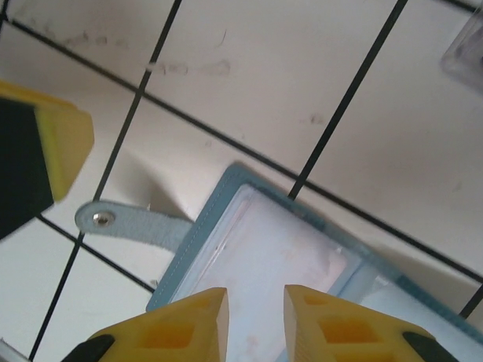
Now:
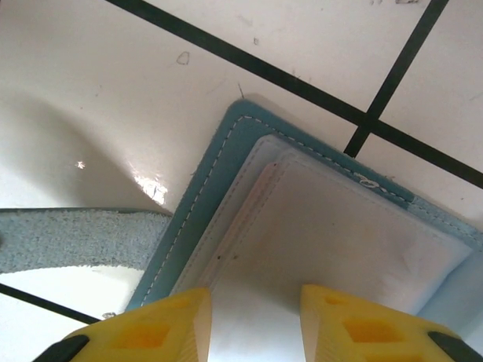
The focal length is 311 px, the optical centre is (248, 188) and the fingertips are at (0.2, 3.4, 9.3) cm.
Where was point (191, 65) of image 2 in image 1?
[211, 147]
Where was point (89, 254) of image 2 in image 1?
[149, 237]
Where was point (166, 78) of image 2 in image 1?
[199, 152]
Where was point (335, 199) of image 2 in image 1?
[281, 220]
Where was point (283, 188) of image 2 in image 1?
[252, 214]
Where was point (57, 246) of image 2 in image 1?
[136, 228]
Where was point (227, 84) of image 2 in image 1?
[227, 156]
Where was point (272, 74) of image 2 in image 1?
[250, 153]
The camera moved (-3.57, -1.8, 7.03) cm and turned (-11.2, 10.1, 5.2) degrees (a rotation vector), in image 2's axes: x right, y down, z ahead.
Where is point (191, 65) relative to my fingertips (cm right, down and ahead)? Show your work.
Same point in image 1: (211, 147)
Lens distortion: small
Corrected for the turn = (211, 147) rotated by (11.2, -10.1, -5.2) degrees = (143, 86)
Parallax in x = 143 - 191 = -48 px
Pixels from centre = 143 - 248 = -105 px
Depth = (focal length × move right - pixels from centre × move ahead) / parallax = (311 × (-3.57) - (-105) × 7.03) / (-48) = (-1110.27 - (-738.15)) / (-48) = -372.12 / (-48) = 7.8 cm
Right of the camera = (x - centre x) × depth / focal length = (191 - 248) × 7.8 / 311 = -1.4 cm
Down from the camera = (y - centre y) × depth / focal length = (65 - 188) × 7.8 / 311 = -3.1 cm
Offset = (right, down, depth) - fingertips = (-1.4, -3.1, 7.8) - (0.2, 3.4, 9.3) = (-1.6, -6.5, -1.5) cm
Is that point where the fingertips would close? no
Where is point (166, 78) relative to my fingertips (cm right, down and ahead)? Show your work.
Same point in image 1: (199, 152)
Lens distortion: small
Corrected for the turn = (199, 152) rotated by (11.2, -10.1, -5.2) degrees = (131, 93)
Parallax in x = 131 - 166 = -35 px
Pixels from centre = 131 - 248 = -117 px
Depth = (focal length × move right - pixels from centre × move ahead) / parallax = (311 × (-3.57) - (-117) × 7.03) / (-35) = (-1110.27 - (-822.51)) / (-35) = -287.76 / (-35) = 8.2 cm
Right of the camera = (x - centre x) × depth / focal length = (166 - 248) × 8.2 / 311 = -2.2 cm
Down from the camera = (y - centre y) × depth / focal length = (78 - 188) × 8.2 / 311 = -2.9 cm
Offset = (right, down, depth) - fingertips = (-2.2, -2.9, 8.2) - (0.2, 3.4, 9.3) = (-2.4, -6.3, -1.1) cm
Is that point where the fingertips would close? no
